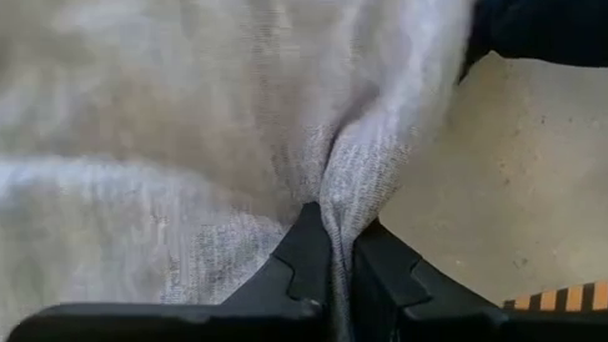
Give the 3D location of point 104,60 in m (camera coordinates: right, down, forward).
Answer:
(-0.065, -0.036, 0.126)

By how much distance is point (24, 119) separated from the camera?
128 mm

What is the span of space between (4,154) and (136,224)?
5.1cm

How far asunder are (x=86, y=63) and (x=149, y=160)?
3.8 centimetres

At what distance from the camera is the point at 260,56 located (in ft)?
0.421

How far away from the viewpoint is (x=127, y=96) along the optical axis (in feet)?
0.418

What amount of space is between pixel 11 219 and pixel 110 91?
0.170ft

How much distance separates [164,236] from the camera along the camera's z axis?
0.421 ft

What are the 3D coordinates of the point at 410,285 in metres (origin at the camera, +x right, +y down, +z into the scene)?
(0.017, 0.018, 0.065)

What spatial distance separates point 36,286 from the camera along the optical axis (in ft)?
0.423

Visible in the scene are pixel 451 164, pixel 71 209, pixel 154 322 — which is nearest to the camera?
pixel 154 322

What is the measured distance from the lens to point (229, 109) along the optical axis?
0.426 feet

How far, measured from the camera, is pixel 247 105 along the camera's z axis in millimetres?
130

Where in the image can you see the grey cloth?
(352, 169)

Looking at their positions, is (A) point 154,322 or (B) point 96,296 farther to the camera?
(B) point 96,296

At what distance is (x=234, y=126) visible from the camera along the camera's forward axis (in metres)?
0.131

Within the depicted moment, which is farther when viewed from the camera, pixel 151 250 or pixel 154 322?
pixel 151 250

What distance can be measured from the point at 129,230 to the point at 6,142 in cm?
5.1
